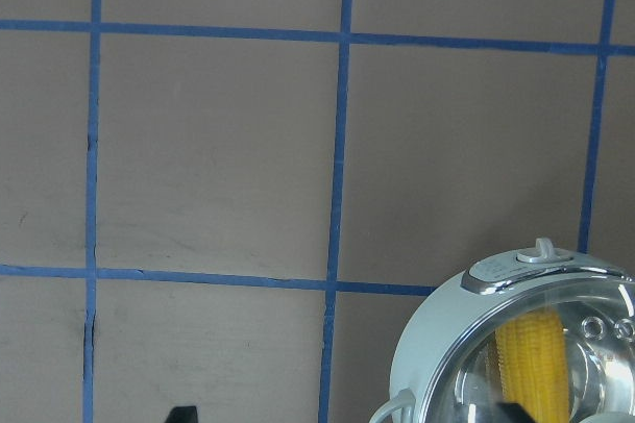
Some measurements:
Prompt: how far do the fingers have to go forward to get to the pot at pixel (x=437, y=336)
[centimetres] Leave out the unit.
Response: 20.9

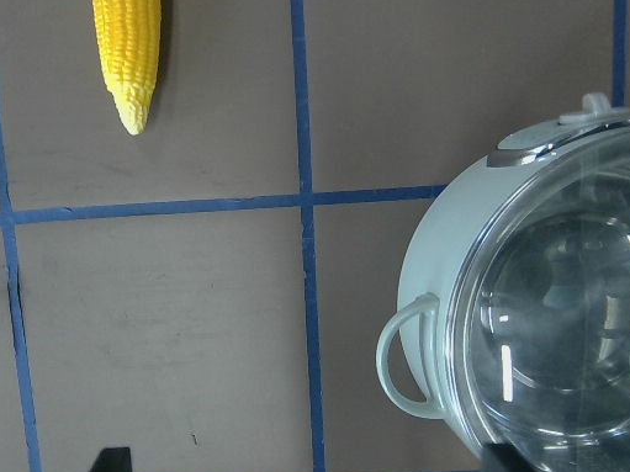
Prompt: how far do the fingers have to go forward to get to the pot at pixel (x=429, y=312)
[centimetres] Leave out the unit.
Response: 17.4

